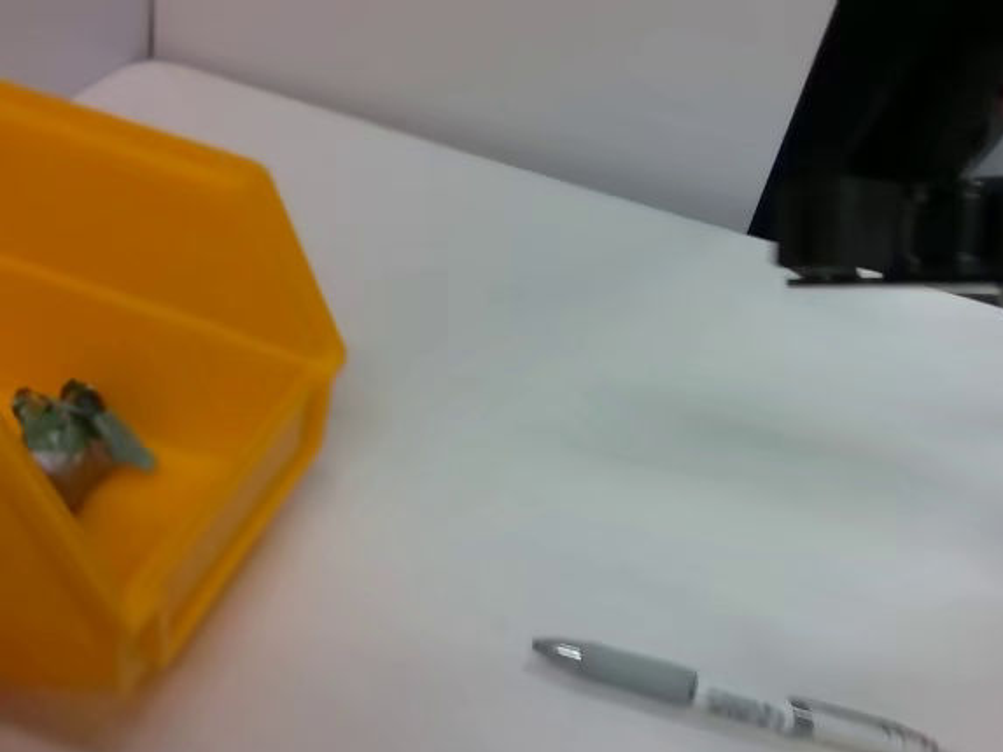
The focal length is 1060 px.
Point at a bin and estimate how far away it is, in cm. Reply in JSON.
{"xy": [265, 350], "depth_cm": 36.8}
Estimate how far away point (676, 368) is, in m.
0.532
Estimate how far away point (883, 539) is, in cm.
45.9
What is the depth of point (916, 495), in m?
0.490
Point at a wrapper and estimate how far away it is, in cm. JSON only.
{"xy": [70, 439], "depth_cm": 36.5}
